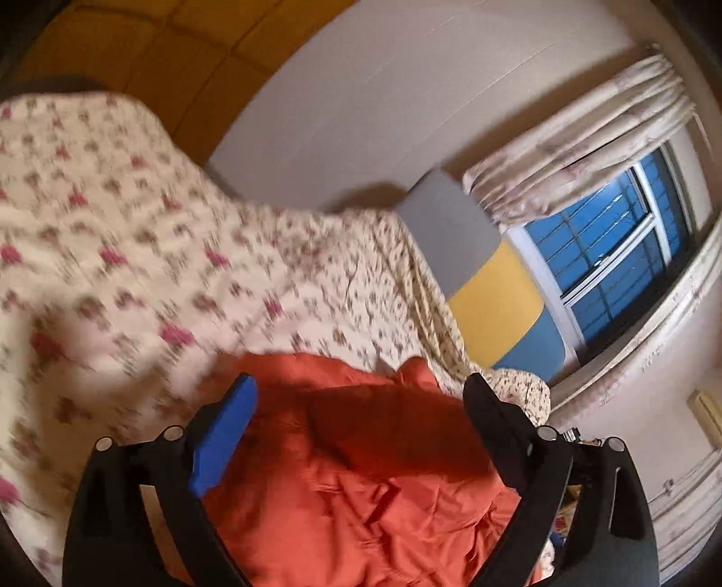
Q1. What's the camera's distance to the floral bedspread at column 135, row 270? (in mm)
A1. 193

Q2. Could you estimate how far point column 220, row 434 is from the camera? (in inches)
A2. 3.1

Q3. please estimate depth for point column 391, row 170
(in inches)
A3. 46.2

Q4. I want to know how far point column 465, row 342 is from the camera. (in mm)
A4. 1045

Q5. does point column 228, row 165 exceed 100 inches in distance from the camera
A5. no

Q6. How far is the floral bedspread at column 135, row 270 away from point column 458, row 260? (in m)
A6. 0.972

